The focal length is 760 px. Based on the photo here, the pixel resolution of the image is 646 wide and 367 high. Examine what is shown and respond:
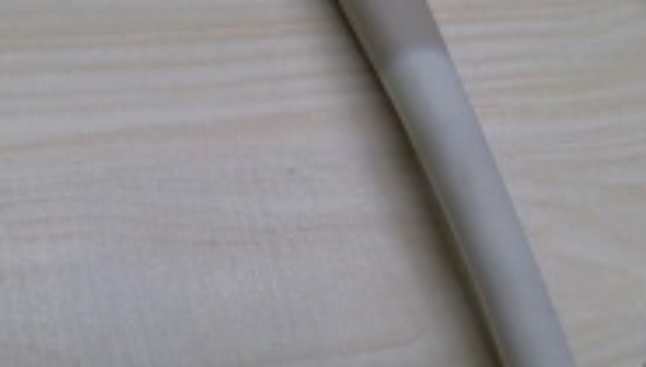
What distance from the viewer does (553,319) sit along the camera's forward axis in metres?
0.156

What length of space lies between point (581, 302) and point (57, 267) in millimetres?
115

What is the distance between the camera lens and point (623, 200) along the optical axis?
19.2 centimetres

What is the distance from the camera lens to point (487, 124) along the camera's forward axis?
195 millimetres

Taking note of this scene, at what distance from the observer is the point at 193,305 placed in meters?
0.157

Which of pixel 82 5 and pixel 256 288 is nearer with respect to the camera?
pixel 256 288

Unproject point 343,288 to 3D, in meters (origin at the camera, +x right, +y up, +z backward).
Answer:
(0.004, -0.023, -0.166)

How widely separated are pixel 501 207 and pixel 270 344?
2.18 inches

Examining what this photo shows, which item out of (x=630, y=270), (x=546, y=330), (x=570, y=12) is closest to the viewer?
(x=546, y=330)

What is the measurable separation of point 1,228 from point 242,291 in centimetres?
5.4

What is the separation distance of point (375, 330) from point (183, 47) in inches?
3.30

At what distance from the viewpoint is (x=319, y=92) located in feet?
0.624

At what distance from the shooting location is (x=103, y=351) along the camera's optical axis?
5.82 inches

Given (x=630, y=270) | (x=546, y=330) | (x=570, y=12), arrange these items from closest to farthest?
(x=546, y=330), (x=630, y=270), (x=570, y=12)

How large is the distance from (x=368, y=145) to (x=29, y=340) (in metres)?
0.090

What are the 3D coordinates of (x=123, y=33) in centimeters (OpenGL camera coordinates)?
(-4.9, 3.7, -18.8)

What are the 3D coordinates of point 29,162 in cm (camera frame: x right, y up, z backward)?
(-6.6, 0.5, -16.6)

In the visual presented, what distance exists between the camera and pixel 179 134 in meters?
0.177

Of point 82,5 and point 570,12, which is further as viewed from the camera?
point 570,12

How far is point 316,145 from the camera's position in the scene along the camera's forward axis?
0.183 m

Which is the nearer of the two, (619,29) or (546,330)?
(546,330)

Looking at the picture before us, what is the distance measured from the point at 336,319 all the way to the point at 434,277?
0.081 feet

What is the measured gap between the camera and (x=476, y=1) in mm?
215
